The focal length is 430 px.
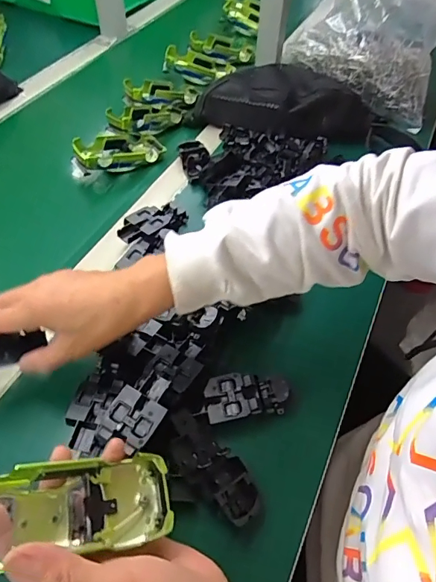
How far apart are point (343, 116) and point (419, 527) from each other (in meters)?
0.598

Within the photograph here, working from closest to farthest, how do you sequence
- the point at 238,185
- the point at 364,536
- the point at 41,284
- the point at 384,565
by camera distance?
1. the point at 384,565
2. the point at 364,536
3. the point at 41,284
4. the point at 238,185

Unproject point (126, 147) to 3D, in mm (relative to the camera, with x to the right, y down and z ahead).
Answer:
(-139, -219, 659)

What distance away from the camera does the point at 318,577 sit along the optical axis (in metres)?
0.400

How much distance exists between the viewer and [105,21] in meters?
0.908

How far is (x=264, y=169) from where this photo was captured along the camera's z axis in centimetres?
62.7

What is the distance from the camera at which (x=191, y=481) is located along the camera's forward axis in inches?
14.03

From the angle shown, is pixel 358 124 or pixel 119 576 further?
pixel 358 124

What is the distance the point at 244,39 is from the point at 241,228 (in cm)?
80.2

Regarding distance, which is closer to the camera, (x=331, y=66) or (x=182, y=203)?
(x=182, y=203)

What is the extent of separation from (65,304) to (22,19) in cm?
101.7

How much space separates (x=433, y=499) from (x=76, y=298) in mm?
279

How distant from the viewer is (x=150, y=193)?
0.646 metres

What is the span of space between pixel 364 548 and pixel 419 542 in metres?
0.078

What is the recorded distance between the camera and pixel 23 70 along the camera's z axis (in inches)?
45.42

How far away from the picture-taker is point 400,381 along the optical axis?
0.699 metres

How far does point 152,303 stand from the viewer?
0.355 m

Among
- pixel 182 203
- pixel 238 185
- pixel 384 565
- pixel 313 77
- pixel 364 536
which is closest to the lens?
pixel 384 565

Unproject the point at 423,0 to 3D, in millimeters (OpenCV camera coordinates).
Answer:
(381, -538, 800)

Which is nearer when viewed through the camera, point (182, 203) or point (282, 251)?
point (282, 251)

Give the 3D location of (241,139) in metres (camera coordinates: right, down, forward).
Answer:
(0.036, -0.230, 0.658)

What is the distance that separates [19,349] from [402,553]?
0.335 meters

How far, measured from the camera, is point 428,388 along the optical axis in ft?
0.985
